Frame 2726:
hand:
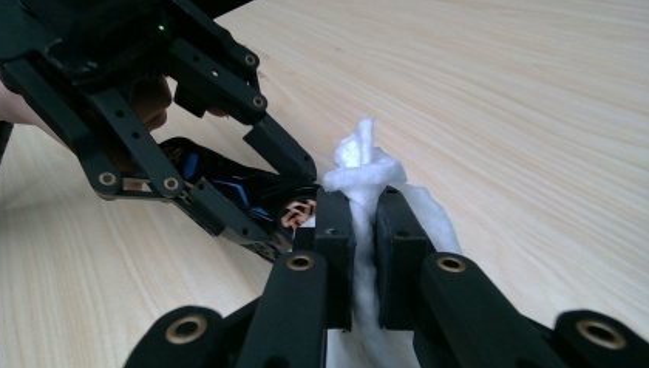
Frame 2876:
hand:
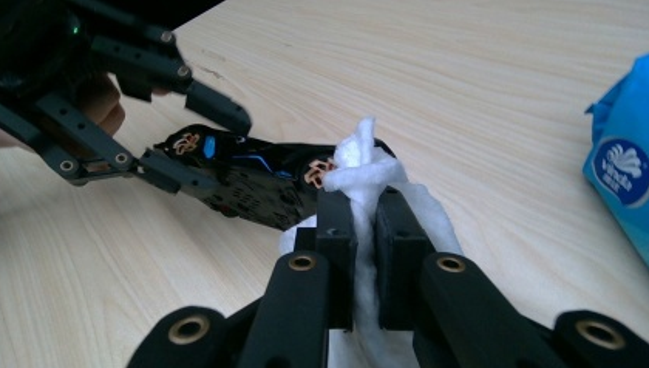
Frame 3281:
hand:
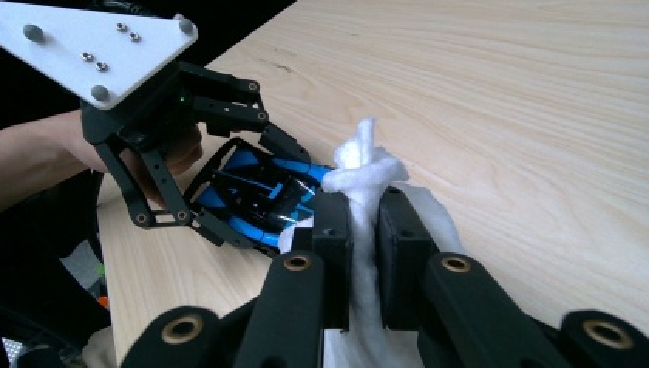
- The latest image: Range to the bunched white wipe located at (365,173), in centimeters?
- Depth: 9.7 centimeters.
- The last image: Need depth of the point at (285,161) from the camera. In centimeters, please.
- Approximately 23.7 centimeters.
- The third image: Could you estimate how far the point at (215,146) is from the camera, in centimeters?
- Estimated at 34.9 centimeters.
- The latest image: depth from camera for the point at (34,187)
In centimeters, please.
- Looks like 29.1 centimeters.
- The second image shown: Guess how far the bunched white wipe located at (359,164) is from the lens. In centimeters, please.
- The camera is 10.4 centimeters from the bunched white wipe located at (359,164).
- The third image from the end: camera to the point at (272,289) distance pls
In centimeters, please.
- Looks like 6.0 centimeters.
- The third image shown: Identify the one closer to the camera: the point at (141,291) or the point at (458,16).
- The point at (141,291) is the nearer one.
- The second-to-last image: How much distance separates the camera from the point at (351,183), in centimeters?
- The point at (351,183) sits about 9.5 centimeters away.
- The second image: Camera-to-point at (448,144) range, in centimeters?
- I'd say 23.3 centimeters.
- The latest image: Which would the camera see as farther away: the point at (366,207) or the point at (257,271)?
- The point at (257,271) is further away.
